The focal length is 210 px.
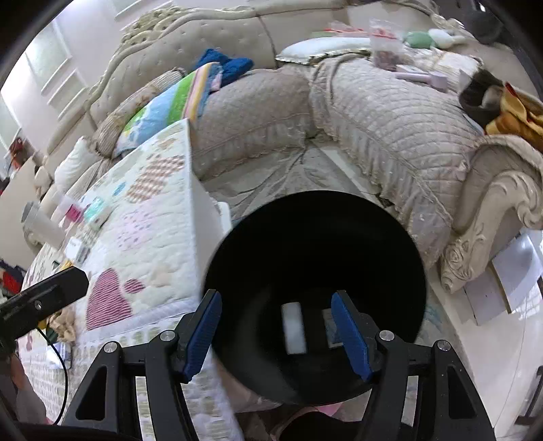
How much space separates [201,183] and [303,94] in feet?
2.296

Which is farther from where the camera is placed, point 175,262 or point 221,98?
point 221,98

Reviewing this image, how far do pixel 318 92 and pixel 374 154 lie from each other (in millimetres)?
453

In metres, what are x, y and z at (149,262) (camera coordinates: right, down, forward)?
(-0.135, 0.023, 0.201)

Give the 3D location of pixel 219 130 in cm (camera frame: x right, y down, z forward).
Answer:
(-25.6, -52.4, 87.3)

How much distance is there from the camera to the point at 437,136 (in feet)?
1.120

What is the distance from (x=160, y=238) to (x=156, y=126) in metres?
0.864

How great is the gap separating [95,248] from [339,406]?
659 mm

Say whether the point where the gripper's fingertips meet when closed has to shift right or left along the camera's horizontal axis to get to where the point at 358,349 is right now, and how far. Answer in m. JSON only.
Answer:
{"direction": "right", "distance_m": 0.034}

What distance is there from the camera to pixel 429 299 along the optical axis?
49.7 centimetres

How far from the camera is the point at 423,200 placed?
0.431 metres

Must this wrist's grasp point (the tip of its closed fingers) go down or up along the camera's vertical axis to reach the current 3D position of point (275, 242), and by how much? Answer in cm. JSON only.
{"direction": "up", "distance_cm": 3.5}

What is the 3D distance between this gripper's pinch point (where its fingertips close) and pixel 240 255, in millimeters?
96

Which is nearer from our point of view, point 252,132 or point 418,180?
point 418,180

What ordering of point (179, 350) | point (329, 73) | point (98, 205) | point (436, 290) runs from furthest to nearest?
point (329, 73)
point (436, 290)
point (98, 205)
point (179, 350)

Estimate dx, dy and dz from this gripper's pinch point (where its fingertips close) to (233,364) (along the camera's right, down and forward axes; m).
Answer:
(-0.033, 0.064, 0.019)

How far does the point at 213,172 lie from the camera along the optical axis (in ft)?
3.409

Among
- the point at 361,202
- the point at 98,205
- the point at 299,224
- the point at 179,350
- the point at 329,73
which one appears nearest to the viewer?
the point at 179,350

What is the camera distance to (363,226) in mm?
201

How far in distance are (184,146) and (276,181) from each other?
618 mm

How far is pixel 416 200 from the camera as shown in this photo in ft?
1.506

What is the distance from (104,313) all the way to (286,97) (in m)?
1.042

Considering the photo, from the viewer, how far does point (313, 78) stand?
2.584 feet

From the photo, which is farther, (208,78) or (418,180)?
(208,78)

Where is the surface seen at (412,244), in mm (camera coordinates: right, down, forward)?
(119, 2, 152)

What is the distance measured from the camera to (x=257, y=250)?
0.227 m

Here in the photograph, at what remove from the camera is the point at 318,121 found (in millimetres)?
914
